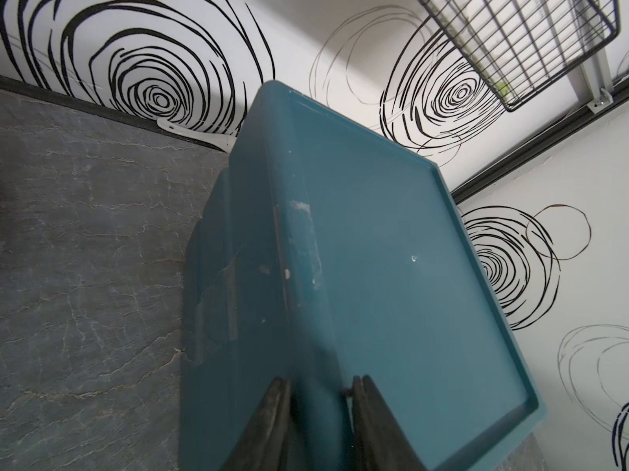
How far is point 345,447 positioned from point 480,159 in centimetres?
78.0

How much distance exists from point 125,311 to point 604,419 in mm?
864

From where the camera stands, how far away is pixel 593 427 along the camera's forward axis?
0.53 meters

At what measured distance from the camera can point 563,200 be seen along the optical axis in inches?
23.67

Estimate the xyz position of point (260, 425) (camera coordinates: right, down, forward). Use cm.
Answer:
(-1.4, 4.7, 6.9)

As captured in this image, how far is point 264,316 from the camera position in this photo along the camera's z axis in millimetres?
121

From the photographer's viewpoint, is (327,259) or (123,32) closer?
(327,259)

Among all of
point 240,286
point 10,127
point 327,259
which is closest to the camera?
point 327,259

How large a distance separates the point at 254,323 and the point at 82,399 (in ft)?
0.65

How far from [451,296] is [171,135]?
0.40 meters

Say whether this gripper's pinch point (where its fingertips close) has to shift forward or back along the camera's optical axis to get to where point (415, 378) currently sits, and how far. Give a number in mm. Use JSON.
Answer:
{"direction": "forward", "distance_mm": 33}

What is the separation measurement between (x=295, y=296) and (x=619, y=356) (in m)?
0.77

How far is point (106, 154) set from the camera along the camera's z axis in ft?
1.02

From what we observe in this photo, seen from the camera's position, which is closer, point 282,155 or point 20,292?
point 282,155

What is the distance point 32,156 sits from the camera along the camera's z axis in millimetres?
268

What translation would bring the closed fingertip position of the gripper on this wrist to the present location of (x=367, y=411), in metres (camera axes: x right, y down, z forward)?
(0.013, -0.006, -0.022)

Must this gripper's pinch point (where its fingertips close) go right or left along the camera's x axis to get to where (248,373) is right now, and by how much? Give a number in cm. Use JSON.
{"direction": "left", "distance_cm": 3.4}

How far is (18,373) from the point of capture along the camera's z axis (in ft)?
0.66

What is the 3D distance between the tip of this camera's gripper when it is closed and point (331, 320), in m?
0.02

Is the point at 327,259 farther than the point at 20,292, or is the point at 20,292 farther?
the point at 20,292

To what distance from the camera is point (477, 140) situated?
0.62 metres

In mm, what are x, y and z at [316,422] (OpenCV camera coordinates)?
(1, 57, 85)

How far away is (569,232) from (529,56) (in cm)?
56.2

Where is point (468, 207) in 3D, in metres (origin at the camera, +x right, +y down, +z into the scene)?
(0.454, -0.077, 0.769)

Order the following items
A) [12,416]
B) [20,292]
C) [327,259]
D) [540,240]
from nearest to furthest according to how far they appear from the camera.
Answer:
[327,259]
[12,416]
[20,292]
[540,240]

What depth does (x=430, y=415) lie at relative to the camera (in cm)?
12.4

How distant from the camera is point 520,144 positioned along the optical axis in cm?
65.8
